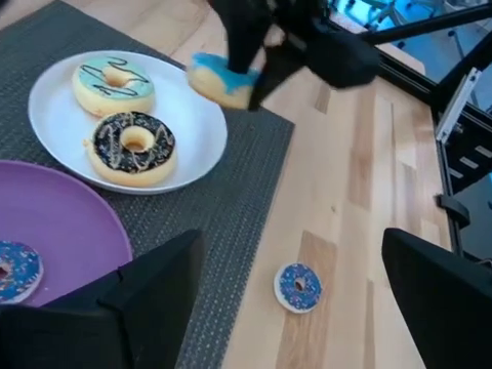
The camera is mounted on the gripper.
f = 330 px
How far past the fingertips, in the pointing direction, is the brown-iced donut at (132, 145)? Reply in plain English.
Along the gripper's pointing direction, the brown-iced donut at (132, 145) lies ahead of the fingertips by 224 mm.
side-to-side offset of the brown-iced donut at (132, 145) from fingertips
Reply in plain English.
The arm's lateral step to align the jaws with the brown-iced donut at (132, 145) is 142 mm to the left.
